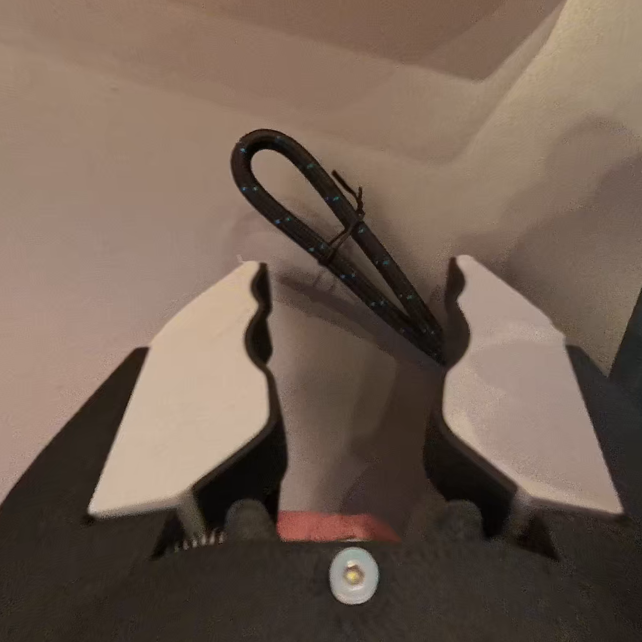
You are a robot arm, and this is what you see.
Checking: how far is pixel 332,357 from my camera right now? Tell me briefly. Looking through the camera, pixel 332,357 is about 15.1 cm away.
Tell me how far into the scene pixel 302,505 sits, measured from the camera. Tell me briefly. Looking through the camera, pixel 302,505 is about 15.2 cm away.
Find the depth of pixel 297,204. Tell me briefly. The depth of pixel 297,204 is 15.5 cm.
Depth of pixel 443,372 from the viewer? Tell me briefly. The depth of pixel 443,372 is 14.5 cm.
